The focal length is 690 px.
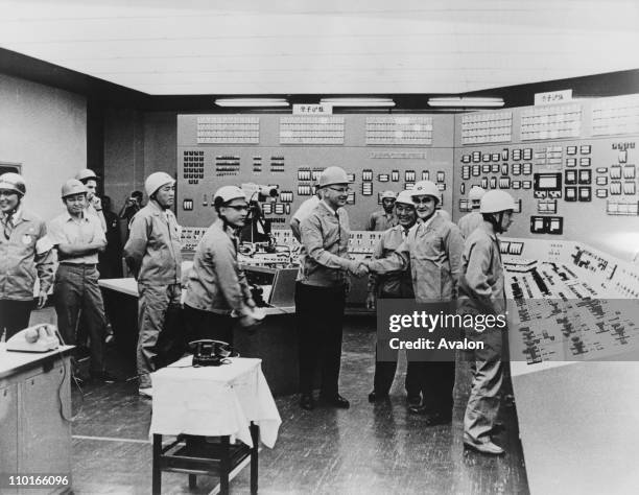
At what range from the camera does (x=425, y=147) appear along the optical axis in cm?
808

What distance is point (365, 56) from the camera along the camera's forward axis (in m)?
6.93

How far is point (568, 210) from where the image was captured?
20.8 feet

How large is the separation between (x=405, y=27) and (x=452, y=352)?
2910 mm

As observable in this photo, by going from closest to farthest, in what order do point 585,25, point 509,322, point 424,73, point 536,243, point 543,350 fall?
point 543,350, point 509,322, point 585,25, point 536,243, point 424,73

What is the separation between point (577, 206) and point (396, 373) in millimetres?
2256

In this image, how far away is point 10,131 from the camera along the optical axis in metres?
8.53

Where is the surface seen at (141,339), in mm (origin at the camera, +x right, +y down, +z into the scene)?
(-1247, 647, 4832)

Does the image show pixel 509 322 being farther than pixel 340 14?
No

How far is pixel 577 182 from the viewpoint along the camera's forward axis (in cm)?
624

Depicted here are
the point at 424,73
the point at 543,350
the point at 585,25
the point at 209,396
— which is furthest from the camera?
the point at 424,73

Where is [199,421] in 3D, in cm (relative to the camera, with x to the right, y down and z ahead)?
(-50, 73, 288)

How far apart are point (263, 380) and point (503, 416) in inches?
82.1

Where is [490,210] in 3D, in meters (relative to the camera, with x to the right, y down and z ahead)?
(0.92, -0.20, 3.72)

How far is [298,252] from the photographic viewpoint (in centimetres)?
791

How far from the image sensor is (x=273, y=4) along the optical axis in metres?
5.00

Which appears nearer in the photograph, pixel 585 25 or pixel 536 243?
pixel 585 25

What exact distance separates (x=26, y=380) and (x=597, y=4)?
401 centimetres

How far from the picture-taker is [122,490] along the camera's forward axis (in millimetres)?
3277

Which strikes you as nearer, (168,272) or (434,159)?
(168,272)

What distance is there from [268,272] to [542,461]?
4005 mm

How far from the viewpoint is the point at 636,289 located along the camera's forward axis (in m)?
3.27

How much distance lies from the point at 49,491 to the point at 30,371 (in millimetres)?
569
